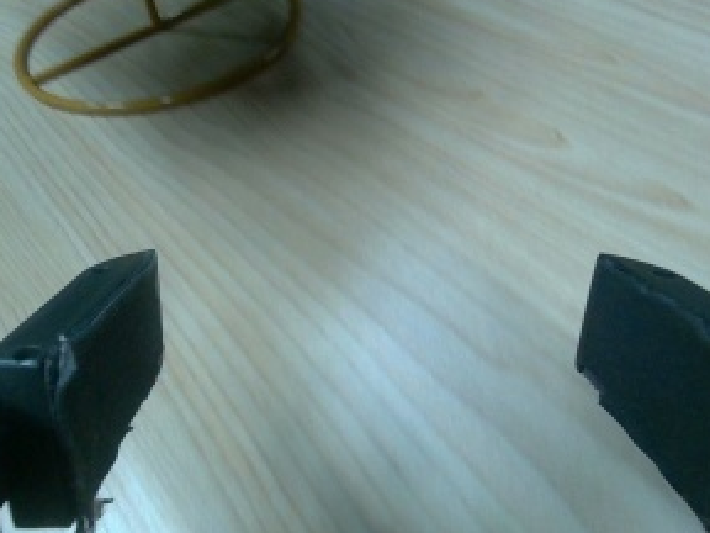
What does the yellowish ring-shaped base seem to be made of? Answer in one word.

Metal

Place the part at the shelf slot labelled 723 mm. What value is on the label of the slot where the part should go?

723 mm

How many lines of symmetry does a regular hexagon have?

A regular hexagon has six lines of symmetry.

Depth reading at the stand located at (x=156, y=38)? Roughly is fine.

29 cm

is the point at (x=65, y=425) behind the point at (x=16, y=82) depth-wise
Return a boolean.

false

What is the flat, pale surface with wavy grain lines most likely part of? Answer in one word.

Table

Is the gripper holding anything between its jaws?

No, nothing.

